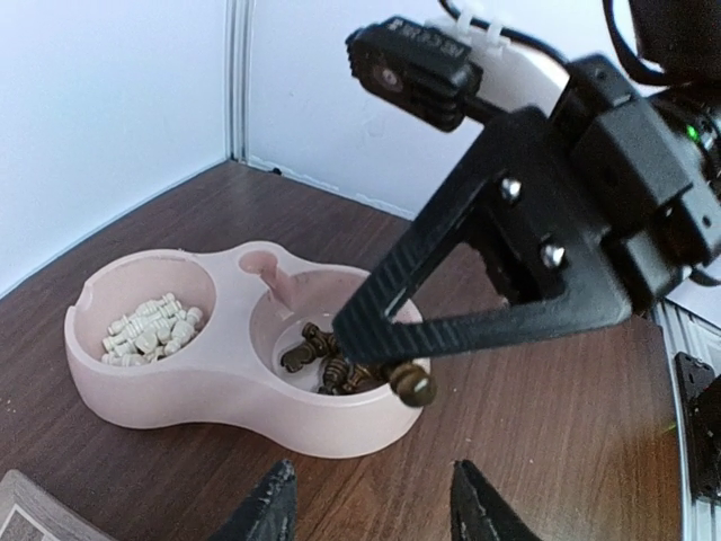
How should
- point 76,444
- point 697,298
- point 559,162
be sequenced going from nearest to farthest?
point 559,162 → point 76,444 → point 697,298

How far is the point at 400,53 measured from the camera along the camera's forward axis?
12.5 centimetres

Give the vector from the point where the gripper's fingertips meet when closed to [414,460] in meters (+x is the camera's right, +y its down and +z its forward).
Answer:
(0.030, 0.075, 0.157)

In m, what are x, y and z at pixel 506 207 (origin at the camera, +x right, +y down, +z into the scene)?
(0.039, -0.021, 0.102)

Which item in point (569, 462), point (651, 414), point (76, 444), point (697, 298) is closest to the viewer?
point (76, 444)

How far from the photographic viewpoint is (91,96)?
338 mm

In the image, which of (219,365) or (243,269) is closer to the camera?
(219,365)

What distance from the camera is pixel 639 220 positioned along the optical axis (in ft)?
0.258

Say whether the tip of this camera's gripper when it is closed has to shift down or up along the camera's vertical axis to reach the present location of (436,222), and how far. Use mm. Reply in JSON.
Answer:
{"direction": "up", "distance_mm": 69}

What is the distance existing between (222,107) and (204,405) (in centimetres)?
51.3

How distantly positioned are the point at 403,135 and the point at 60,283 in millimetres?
477

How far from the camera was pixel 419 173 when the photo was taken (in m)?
0.528

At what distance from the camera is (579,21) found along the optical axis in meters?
0.321

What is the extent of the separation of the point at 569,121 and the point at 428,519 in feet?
0.786

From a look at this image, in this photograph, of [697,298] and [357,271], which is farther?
[697,298]

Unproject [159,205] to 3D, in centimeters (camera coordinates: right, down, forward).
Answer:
(-28.7, -10.3, 45.4)

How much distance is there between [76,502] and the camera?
6.84 inches

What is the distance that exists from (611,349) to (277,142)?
58.1cm

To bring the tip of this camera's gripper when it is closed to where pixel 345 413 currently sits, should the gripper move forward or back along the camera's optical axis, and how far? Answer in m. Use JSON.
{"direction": "forward", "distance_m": 0.132}

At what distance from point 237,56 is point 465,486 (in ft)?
2.106

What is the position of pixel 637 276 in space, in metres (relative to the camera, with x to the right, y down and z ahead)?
(0.066, -0.001, 0.079)

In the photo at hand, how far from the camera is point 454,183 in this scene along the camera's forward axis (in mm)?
103

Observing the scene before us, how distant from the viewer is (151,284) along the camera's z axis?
1.002 feet

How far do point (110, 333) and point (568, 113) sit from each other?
0.349 metres

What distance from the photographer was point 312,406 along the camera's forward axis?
221mm

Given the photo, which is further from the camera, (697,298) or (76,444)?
(697,298)

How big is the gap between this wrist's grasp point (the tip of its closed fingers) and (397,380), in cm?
2.8
